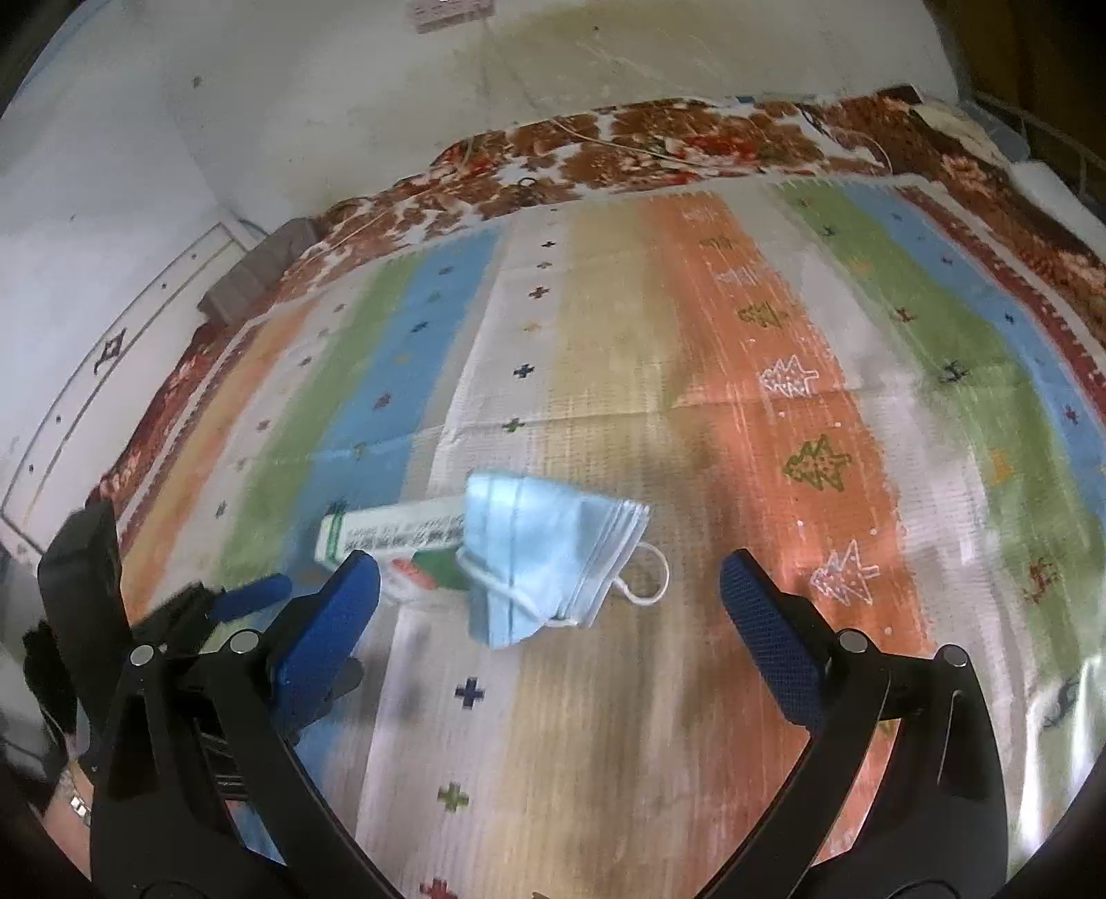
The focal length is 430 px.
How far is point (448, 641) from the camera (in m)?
0.20
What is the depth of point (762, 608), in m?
0.09
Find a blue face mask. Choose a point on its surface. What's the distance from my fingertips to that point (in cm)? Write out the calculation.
Where the fingertips would meet: pixel (552, 554), depth ≈ 12.9 cm
Blue face mask: pixel (543, 554), depth ≈ 15.6 cm
Ahead = object depth − fingertip depth = 15.6 − 12.9 = 2.7 cm
Right of the fingertips ≈ -0.3 cm
Down from the fingertips ≈ 0.7 cm
Total distance = √(ahead² + right² + down²) = √(2.7² + (-0.3)² + 0.7²) = 2.8 cm
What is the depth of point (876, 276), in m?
0.29
